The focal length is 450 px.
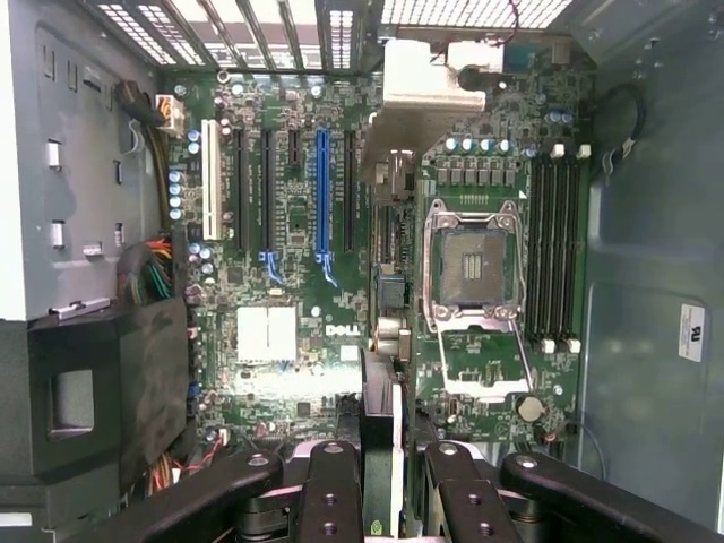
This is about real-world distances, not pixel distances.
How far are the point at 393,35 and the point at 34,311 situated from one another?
0.887 ft

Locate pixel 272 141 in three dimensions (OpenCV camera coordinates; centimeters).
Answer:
(-6.6, -10.0, 32.9)

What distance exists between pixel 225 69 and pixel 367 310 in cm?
20.8

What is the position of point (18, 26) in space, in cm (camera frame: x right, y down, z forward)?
(-15.0, -10.9, 19.3)

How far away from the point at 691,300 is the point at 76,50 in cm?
35.8

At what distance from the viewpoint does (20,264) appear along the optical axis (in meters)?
0.194

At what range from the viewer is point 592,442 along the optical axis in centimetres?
34.1

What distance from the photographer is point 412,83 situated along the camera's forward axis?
0.102m

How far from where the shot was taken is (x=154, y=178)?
1.067 ft

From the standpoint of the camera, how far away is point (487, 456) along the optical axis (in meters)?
0.368

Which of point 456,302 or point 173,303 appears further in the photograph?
point 456,302

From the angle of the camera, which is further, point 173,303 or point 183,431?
point 183,431

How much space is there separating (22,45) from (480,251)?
0.973 ft

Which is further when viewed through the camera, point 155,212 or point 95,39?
point 155,212

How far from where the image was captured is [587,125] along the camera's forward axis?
0.340 m

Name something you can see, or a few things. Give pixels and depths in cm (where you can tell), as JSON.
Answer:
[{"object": "gpu", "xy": [384, 341]}, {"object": "open CPU socket", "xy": [470, 266], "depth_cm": 34.6}, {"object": "motherboard", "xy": [283, 341], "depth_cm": 34.1}]

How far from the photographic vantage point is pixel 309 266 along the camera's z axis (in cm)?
34.3

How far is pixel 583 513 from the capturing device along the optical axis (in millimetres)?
86
